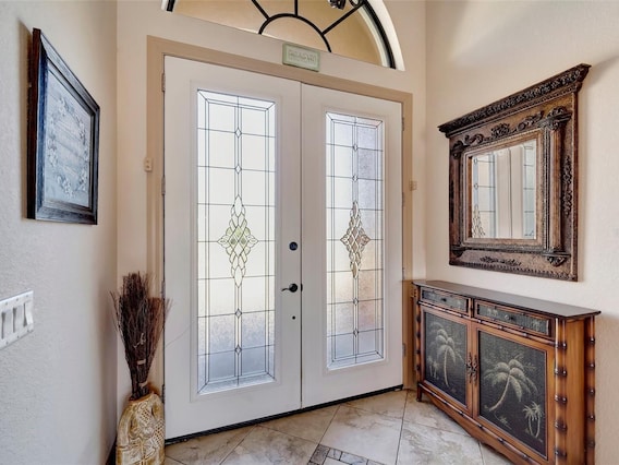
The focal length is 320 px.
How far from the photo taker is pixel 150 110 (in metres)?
2.01

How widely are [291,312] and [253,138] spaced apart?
130cm

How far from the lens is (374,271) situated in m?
2.68

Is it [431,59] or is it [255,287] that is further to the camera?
[431,59]

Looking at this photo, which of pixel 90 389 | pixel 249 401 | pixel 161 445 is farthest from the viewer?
pixel 249 401

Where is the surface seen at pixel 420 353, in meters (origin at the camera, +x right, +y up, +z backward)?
(0.90, -0.98, -2.57)

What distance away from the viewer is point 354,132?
2576 mm

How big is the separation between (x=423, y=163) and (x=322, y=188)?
3.44 ft

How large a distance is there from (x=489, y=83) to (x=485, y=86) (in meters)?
0.04

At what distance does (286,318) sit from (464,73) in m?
2.34

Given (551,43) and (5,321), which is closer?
(5,321)

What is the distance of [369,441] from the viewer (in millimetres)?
2072

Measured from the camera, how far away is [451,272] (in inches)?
103

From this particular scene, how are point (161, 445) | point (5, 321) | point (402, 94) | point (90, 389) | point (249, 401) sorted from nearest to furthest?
point (5, 321)
point (90, 389)
point (161, 445)
point (249, 401)
point (402, 94)

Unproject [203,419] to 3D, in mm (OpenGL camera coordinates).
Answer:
(-712, -1252, -2103)

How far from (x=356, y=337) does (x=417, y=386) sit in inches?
24.7

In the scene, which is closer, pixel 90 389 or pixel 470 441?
pixel 90 389

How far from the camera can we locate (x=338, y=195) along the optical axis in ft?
8.26

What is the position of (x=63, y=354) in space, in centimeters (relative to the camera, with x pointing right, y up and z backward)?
(-99, -49, -126)

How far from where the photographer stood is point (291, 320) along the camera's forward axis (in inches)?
92.7

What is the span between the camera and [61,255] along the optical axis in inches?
48.9

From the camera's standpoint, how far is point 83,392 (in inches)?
57.2

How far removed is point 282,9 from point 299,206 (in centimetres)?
158
